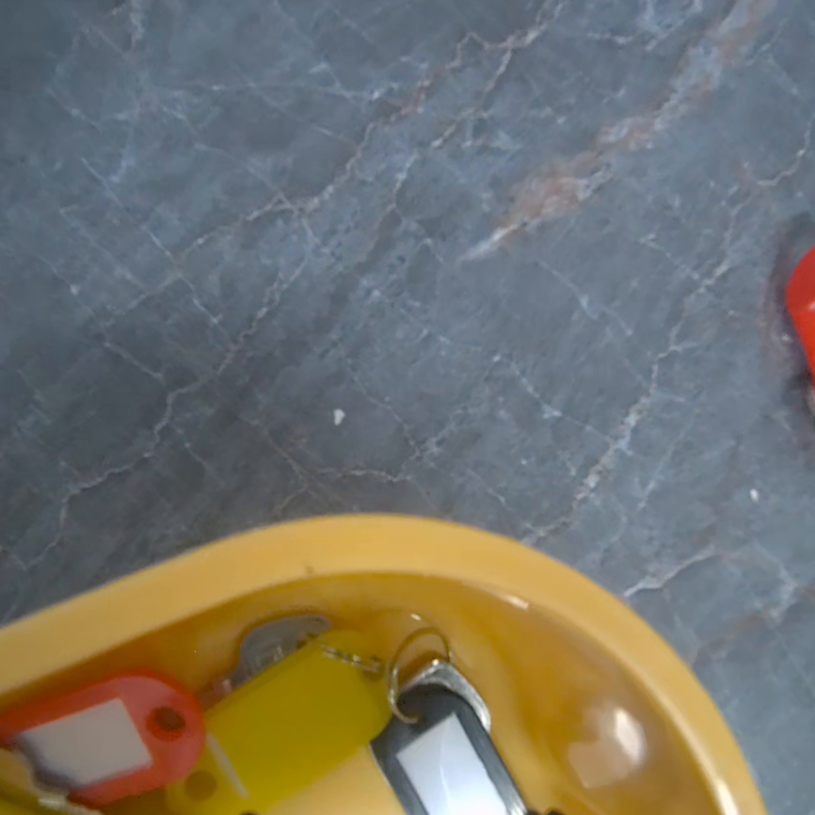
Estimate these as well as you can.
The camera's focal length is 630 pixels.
<question>how wide the yellow-tagged key located at (311, 709) is?</question>
<answer>2 centimeters.</answer>
<question>What is the depth value of the yellow-tagged key located at (311, 709)?</question>
<answer>13 centimeters.</answer>
<question>How much does the yellow-tagged key located at (311, 709) measure along its longest side?</question>
<answer>5 centimeters.</answer>
